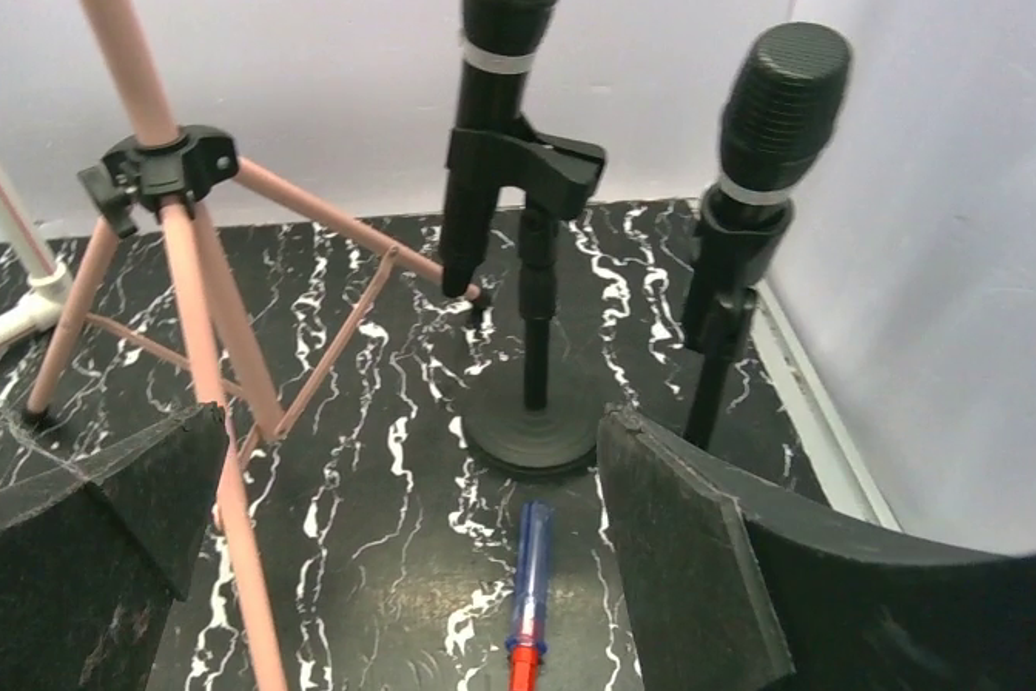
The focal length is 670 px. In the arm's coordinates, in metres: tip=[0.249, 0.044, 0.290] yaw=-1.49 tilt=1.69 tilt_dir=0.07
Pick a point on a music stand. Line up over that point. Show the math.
Music stand: at (156, 164)
Spot straight below the gripper: below the image
Gap right in the image ≈ -0.121 m
Gap up in the image ≈ 0.178 m
Image right, in the arm's axes = (cos(yaw), sin(yaw)) = (cos(-1.49), sin(-1.49)) = (0.081, -0.997)
Image up, in the arm's axes = (-sin(yaw), cos(yaw)) = (0.997, 0.081)
Move = gap right * image right + gap up * image up = -0.121 * (0.081, -0.997) + 0.178 * (0.997, 0.081) = (0.168, 0.135) m
Goal = tip + move = (0.249, 0.044) + (0.168, 0.135) = (0.417, 0.179) m
Length of the move = sqrt(0.168^2 + 0.135^2) = 0.216 m
Lined up to begin with (within 0.02 m)? 0.216 >= 0.02, so no
